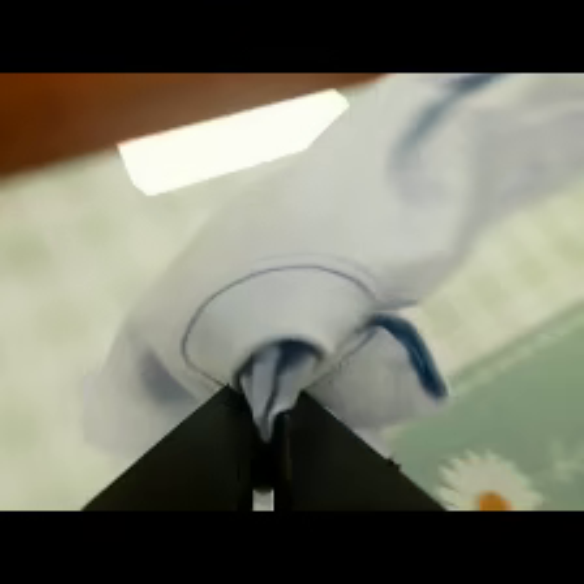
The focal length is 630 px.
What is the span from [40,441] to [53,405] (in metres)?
0.035

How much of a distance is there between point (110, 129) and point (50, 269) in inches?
7.58

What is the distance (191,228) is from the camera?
69.1 centimetres

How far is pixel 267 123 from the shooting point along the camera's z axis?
776mm

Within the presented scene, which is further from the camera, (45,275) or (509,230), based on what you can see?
(509,230)

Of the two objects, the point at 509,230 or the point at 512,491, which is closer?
the point at 512,491

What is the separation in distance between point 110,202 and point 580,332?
571mm

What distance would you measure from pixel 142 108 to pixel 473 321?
465 millimetres

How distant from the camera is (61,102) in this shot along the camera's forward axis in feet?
2.367

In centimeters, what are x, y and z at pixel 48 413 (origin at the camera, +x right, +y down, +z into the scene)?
(-20.7, 10.3, 57.8)

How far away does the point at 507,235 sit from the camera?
800 millimetres

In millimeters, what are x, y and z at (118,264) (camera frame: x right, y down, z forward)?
(-160, -39, 653)

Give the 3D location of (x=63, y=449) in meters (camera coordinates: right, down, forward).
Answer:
(-0.189, 0.134, 0.569)

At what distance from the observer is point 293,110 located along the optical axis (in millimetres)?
795

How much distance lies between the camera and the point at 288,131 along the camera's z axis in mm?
777

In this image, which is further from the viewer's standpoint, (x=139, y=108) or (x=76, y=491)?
(x=139, y=108)

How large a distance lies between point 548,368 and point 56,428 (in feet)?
1.768

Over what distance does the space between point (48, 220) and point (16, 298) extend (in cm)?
9.3

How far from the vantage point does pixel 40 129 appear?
0.700 m

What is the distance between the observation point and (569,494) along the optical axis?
2.142 feet

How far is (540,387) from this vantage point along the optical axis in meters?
0.708
